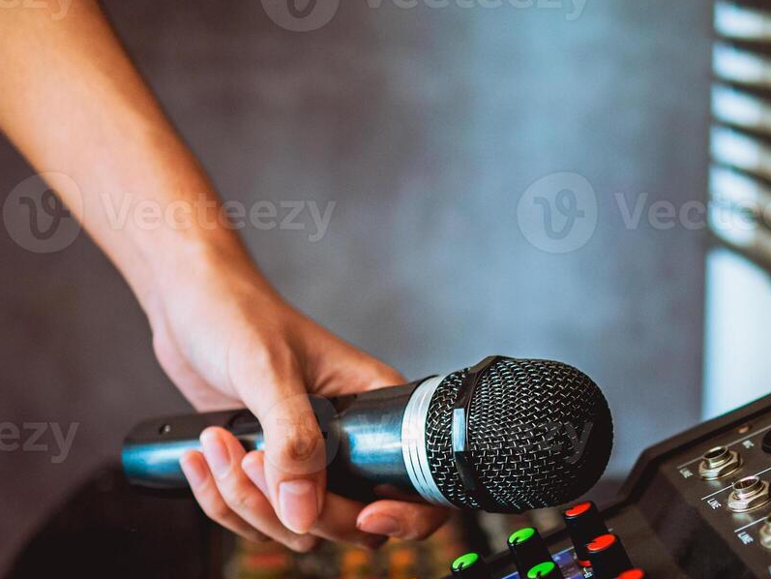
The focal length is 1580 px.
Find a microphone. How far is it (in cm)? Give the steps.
Pixel: (429, 439)
Edge pixels: (123, 450), (611, 432)
Size in pixels = √((611 - 123)² + (450 - 432)²) = 488 px
Physical size ≈ 16.0 cm
Depth = focal length × physical size / size in pixels = 1580 × 16.0 / 488 = 51.8 cm
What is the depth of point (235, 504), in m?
0.589
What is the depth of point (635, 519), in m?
0.513
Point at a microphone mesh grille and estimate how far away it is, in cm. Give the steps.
Pixel: (522, 434)
Edge pixels: (426, 444), (612, 425)
Size in pixels = √((612 - 426)² + (444 - 425)²) = 187 px
Physical size ≈ 6.0 cm
Depth = focal length × physical size / size in pixels = 1580 × 6.0 / 187 = 50.7 cm
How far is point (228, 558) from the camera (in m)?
0.727
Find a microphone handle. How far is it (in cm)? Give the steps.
Pixel: (342, 430)
Edge pixels: (123, 450), (423, 435)
Size in pixels = √((423 - 123)² + (450 - 435)²) = 300 px
Physical size ≈ 10.7 cm
Depth = focal length × physical size / size in pixels = 1580 × 10.7 / 300 = 56.4 cm
